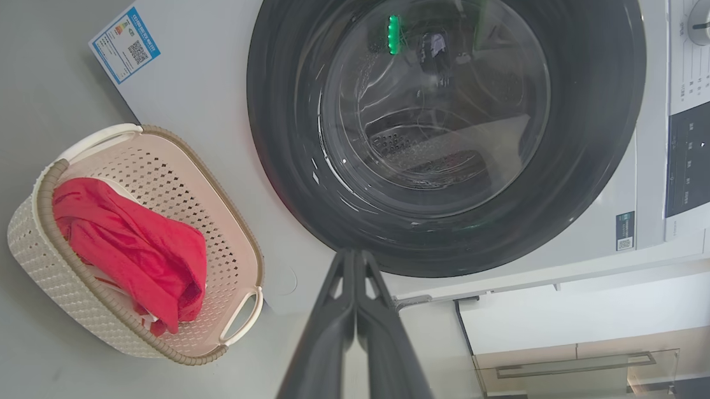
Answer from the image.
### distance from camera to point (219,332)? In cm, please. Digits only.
41.3

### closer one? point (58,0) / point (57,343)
point (57,343)

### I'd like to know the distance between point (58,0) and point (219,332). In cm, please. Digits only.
50.7

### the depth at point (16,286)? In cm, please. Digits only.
30.7

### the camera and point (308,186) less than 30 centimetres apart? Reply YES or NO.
NO

